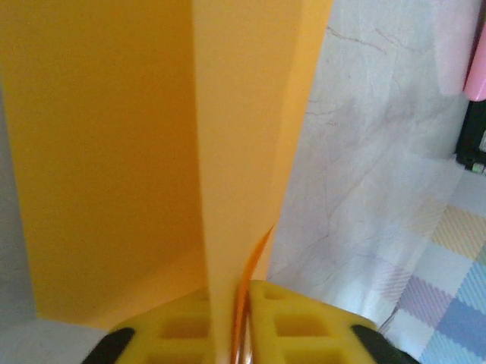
to reach the smooth orange-yellow paper located at (x=113, y=151) do the jaws go right? -> No.
In the camera on the hand, the smooth orange-yellow paper located at (x=113, y=151) is how much up or down from the gripper center line? Answer in a sentence. -> Jog 0.048 m up.
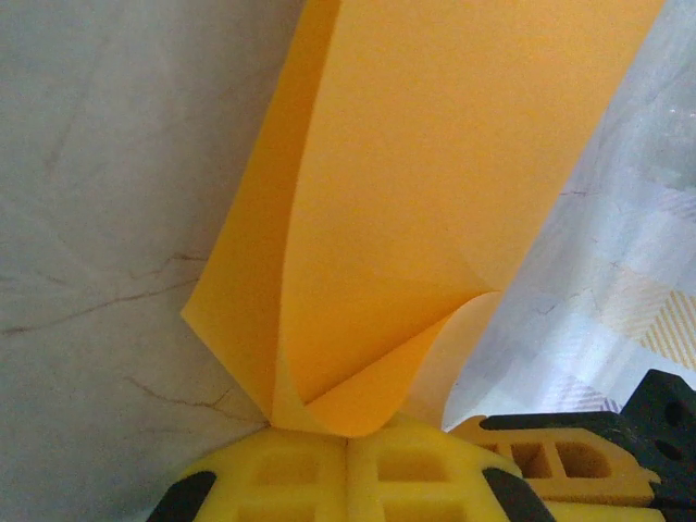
to reach the sheet located at (x=436, y=163) do the jaws go right? -> Yes.
In the camera on the hand, the sheet located at (x=436, y=163) is how much up or down from the gripper center line? Answer in a sentence. -> Jog 0.054 m up.
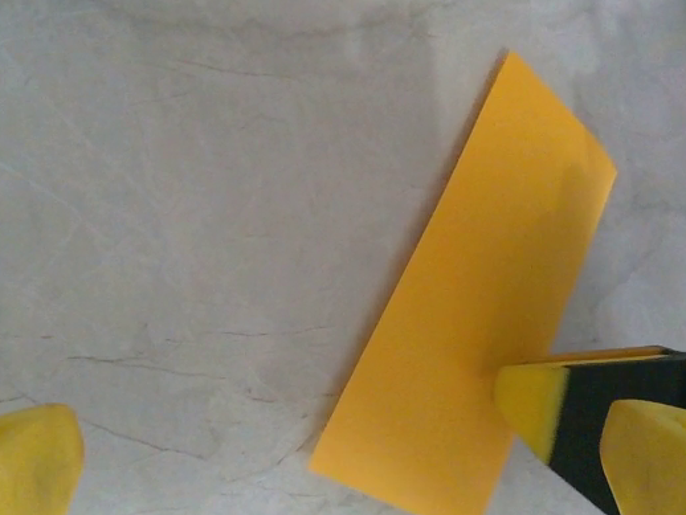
to reach the sheet located at (x=476, y=339) do the jaws go right? -> Yes.
